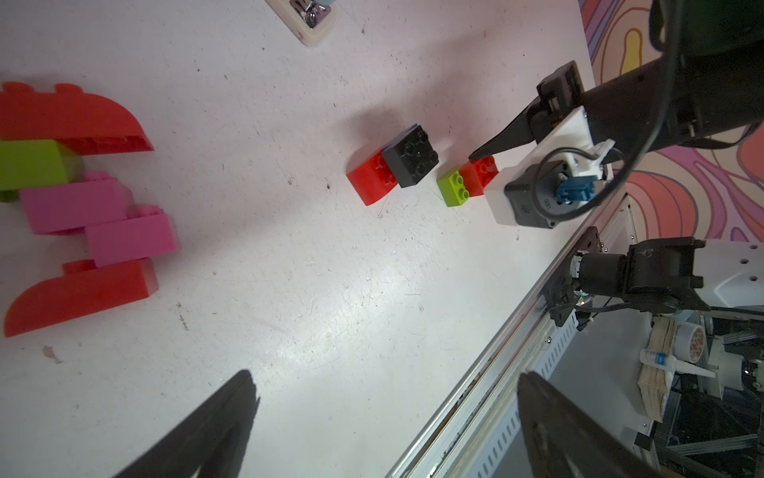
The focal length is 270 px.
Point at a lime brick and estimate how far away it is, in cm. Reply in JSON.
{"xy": [455, 193], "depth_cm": 28.2}
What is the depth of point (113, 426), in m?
0.151
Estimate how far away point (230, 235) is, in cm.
18.3
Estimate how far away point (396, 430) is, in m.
0.255
